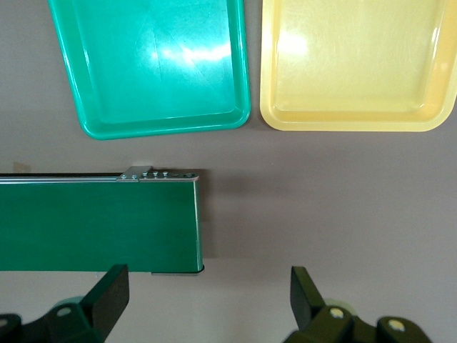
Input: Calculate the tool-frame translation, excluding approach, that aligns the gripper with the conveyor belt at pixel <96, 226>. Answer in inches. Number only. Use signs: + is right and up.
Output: (-7.3, -1.9)
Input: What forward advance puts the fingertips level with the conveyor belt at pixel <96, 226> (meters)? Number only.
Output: 0.241
